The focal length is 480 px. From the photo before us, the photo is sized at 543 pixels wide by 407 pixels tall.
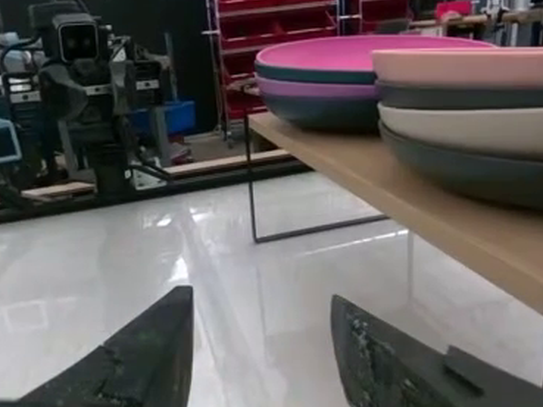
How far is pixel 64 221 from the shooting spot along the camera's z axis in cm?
66.7

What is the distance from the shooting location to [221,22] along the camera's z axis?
4108 mm

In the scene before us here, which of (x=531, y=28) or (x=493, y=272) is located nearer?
(x=493, y=272)

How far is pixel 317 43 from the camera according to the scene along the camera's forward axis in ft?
1.597

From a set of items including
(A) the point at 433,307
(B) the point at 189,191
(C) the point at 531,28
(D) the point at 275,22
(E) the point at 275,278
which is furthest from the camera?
(D) the point at 275,22

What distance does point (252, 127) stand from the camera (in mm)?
488

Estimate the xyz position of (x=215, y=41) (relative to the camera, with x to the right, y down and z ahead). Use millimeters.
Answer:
(-503, -1416, 4203)

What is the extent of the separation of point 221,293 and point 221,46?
3.934 meters

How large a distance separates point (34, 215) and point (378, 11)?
441.2cm

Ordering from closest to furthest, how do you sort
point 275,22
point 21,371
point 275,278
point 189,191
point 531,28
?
point 21,371, point 275,278, point 189,191, point 531,28, point 275,22

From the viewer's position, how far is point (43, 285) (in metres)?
0.482

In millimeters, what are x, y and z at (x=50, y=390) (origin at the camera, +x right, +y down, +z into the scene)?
(-29, 24, 58)

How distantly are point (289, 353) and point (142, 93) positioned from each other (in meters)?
0.371

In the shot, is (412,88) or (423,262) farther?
(423,262)

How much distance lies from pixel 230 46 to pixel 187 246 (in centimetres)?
385.3

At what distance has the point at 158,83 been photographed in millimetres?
580

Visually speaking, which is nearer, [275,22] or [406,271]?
[406,271]

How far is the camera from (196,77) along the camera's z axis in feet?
13.875

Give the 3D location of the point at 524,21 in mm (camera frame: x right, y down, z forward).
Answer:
(1562, -1138, 3243)

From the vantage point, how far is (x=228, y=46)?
4136 mm

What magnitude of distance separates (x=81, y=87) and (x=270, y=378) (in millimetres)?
400

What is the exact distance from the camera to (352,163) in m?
0.303

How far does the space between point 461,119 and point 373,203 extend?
0.077 m
